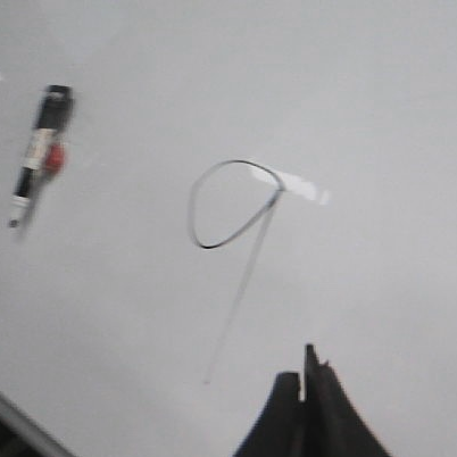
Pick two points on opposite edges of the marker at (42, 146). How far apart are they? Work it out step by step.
True size ≈ 14.5 cm
Edges: (14, 227), (63, 86)
Size in the image = sqrt((63 - 14)^2 + (227 - 86)^2) = 149 px
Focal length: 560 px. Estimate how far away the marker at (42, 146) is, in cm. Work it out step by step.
Depth = focal length * true size / size in the image = 560 * 14.5 / 149 = 54.5 cm
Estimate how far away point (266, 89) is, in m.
0.450
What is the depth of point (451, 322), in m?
0.363
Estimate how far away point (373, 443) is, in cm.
8.4
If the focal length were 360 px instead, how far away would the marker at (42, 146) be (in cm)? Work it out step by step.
Depth = focal length * true size / size in the image = 360 * 14.5 / 149 = 35.0 cm
